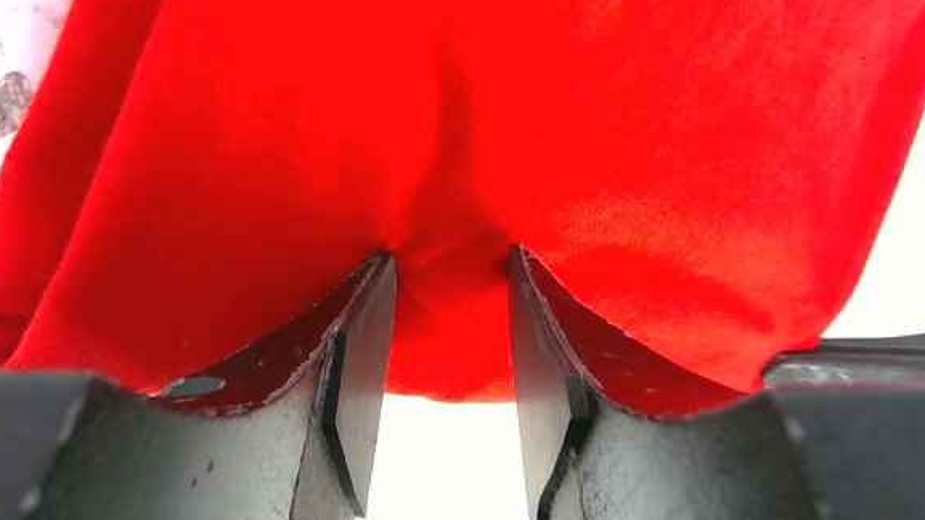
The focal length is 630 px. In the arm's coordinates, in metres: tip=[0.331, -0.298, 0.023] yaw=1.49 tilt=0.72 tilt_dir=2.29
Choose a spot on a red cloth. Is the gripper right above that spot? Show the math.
Red cloth: at (628, 37)
Where the gripper would land: (443, 264)
Offset right in the picture: about 0.043 m
Offset up in the picture: about 0.051 m
Picture right, in the arm's axes = (cos(yaw), sin(yaw)) = (cos(1.49), sin(1.49)) = (0.081, 0.997)
Picture up, in the arm's axes = (-sin(yaw), cos(yaw)) = (-0.997, 0.081)
Move = offset right * picture right + offset up * picture up = 0.043 * (0.081, 0.997) + 0.051 * (-0.997, 0.081) = (-0.047, 0.047) m
Goal = tip + move = (0.331, -0.298) + (-0.047, 0.047) = (0.284, -0.251) m
Distance to move = sqrt((-0.047)^2 + 0.047^2) = 0.066 m
Lined up (within 0.02 m)? 0.066 >= 0.02, so no
